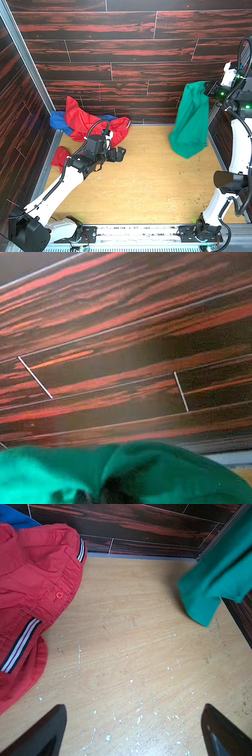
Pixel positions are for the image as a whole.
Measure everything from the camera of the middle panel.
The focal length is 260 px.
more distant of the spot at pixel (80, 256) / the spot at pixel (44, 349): spot at pixel (44, 349)
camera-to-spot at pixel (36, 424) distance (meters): 0.545
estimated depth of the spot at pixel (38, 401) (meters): 0.486
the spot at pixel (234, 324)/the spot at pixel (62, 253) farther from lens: spot at pixel (234, 324)
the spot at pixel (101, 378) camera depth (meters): 0.433
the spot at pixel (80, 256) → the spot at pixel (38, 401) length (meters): 0.292
